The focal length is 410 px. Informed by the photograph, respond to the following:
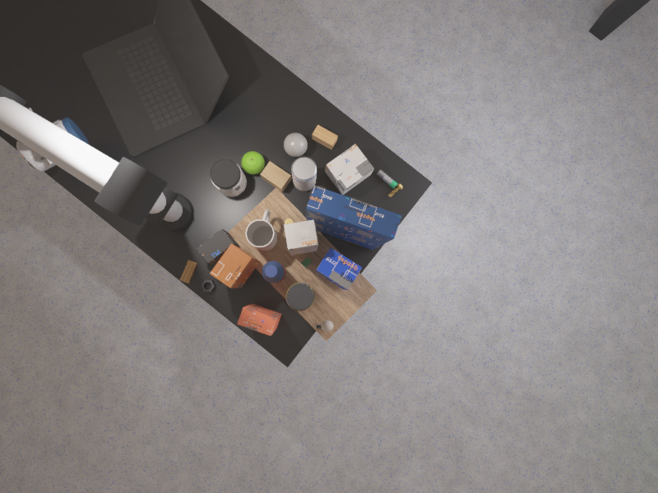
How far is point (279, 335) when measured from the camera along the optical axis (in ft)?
3.703

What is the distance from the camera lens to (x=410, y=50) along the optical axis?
83.94 inches

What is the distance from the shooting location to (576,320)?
2047mm

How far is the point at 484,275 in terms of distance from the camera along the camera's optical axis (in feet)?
6.705

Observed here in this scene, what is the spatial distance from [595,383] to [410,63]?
1876mm

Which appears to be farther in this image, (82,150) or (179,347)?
(179,347)

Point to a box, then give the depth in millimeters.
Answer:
(259, 319), 962 millimeters

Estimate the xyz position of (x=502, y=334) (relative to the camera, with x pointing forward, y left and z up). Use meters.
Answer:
(2.021, -0.867, -0.440)

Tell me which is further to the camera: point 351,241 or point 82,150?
point 351,241

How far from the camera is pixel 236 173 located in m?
1.062

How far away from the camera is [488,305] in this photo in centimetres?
203.1

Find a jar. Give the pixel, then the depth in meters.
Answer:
(300,297), 0.994 meters

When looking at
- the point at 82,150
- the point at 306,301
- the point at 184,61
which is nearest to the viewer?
the point at 82,150

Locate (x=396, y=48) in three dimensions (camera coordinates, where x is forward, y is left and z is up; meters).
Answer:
(2.129, -0.352, 1.042)

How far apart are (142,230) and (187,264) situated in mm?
160

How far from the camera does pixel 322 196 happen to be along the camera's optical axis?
2.867 ft

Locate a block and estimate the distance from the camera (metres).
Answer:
(324, 136), 1.149 metres

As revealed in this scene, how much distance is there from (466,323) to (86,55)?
1870 millimetres

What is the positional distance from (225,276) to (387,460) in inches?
57.22

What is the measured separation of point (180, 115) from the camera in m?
1.157
